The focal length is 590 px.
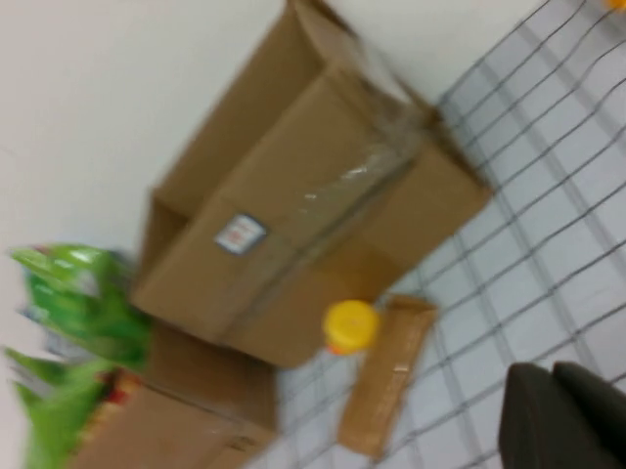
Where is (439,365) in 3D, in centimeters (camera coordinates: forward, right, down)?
(41.5, 9.5, 8.8)

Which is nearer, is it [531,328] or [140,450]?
[531,328]

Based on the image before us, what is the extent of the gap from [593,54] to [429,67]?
5.55 inches

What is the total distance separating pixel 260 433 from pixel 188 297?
0.141 meters

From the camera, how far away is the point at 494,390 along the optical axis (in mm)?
373

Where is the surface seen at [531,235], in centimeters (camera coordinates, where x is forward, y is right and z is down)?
(41.1, 15.7, -0.4)

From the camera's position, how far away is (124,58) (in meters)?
0.545

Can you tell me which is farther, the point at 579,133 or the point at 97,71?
the point at 97,71

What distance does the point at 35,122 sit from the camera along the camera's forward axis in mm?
585

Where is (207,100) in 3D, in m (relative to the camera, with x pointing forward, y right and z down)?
(0.572, -0.094, -0.137)

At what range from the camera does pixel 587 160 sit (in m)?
0.409

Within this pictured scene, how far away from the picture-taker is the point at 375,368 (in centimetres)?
45.7

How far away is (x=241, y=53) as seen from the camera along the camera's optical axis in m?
0.544

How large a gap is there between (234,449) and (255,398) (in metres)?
0.053

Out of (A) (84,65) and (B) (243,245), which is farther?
(A) (84,65)

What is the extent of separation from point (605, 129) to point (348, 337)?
24.1 centimetres

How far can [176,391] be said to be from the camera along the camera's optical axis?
0.490 meters

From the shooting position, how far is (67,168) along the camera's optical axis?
618 millimetres

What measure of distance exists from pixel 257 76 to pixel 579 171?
281mm

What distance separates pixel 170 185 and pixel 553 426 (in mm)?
551

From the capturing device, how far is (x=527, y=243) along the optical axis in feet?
1.344
